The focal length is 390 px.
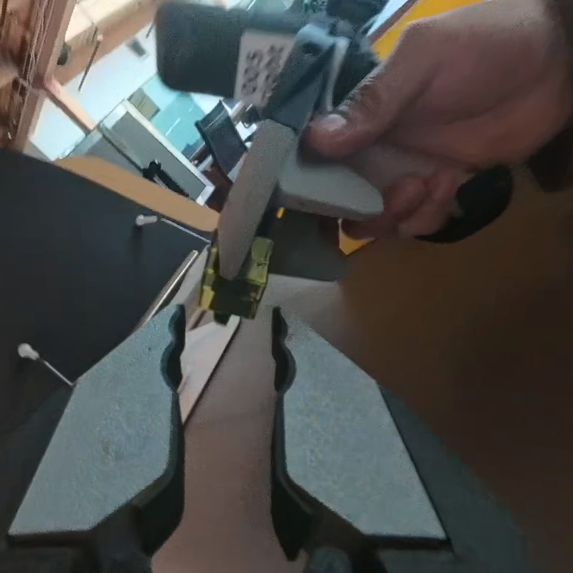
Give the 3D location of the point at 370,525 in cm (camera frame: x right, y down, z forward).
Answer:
(1.3, 4.0, 6.2)

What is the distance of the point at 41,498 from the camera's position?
0.189ft

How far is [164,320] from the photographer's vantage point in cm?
11.6

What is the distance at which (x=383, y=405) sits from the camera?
9.0 centimetres

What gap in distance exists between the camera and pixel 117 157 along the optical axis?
94.2 centimetres

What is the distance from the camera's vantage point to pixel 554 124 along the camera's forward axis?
216 millimetres

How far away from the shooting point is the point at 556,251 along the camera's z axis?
24.0cm

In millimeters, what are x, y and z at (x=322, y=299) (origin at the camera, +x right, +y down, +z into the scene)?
(29, 18, 370)

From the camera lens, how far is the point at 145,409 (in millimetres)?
80

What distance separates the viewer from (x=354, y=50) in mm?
243

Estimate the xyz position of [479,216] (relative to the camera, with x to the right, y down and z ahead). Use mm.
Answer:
(95, -31, 226)

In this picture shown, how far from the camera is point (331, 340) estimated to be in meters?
0.314
